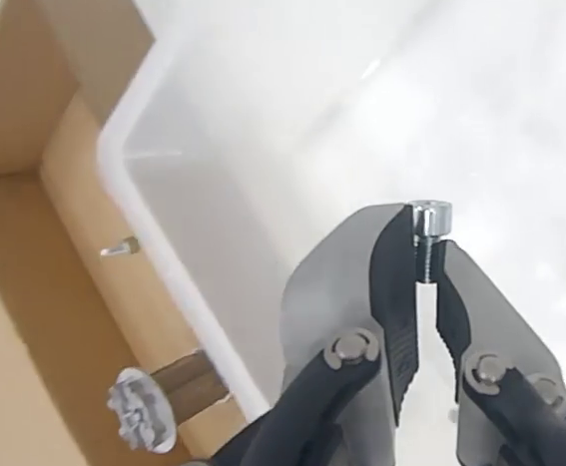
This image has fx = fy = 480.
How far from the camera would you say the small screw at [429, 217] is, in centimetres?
11.9 centimetres
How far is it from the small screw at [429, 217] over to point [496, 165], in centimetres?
9.8 centimetres
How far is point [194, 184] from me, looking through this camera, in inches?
9.5 inches
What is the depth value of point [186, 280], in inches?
8.7 inches
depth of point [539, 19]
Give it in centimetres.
17.0 centimetres
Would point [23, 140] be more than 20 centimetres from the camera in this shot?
yes
